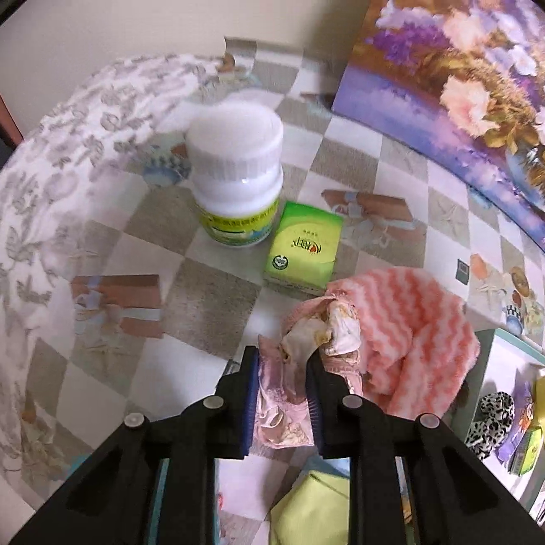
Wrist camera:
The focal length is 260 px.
Compared to the pink cloth at x=420, y=347, is the green tissue pack more to the left or to the right in this photo? -> left
Compared with the white pill bottle, is the pink cloth at x=420, y=347 further right or left in the photo? -> right
At a 2.1 centimetres opening, is the green tissue pack too wide for the gripper fingers? -> yes
versus the green tissue pack, is the white pill bottle farther or closer in camera depth? -> closer
Using the pink cloth at x=420, y=347 as the baseline, is the white pill bottle farther from the camera or closer to it? -> closer
vertically in the picture, does the white pill bottle go down or up to reach the pink cloth at x=420, y=347? -> down
Answer down or up: on screen, which way is the pink cloth at x=420, y=347 from the green tissue pack? -> down
